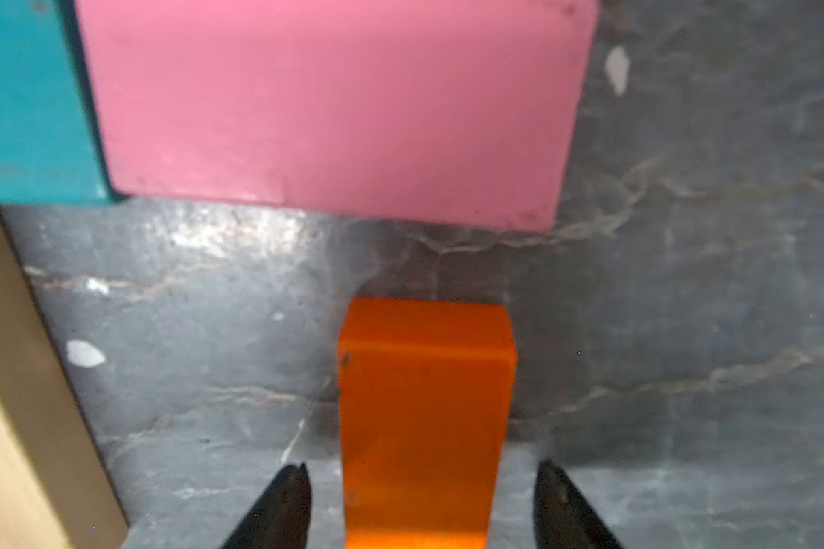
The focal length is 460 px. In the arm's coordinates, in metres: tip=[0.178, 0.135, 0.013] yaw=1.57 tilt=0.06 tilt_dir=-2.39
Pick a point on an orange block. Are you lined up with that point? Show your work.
Orange block: pixel (424, 396)
Where the gripper would land: (436, 486)
Offset right in the picture ≈ -0.002 m
Offset up in the picture ≈ 0.028 m
Picture right, in the arm's axes = (cos(yaw), sin(yaw)) = (cos(1.57), sin(1.57)) = (0.001, 1.000)
Picture up, in the arm's axes = (-sin(yaw), cos(yaw)) = (-1.000, 0.001)
Move = offset right * picture right + offset up * picture up = -0.002 * (0.001, 1.000) + 0.028 * (-1.000, 0.001) = (-0.028, -0.002) m
New position = tip + move = (0.178, 0.135) + (-0.028, -0.002) = (0.150, 0.133) m
Length of the move = sqrt((-0.028)^2 + (-0.002)^2) = 0.028 m
Lined up (within 0.02 m)? 0.028 >= 0.02, so no
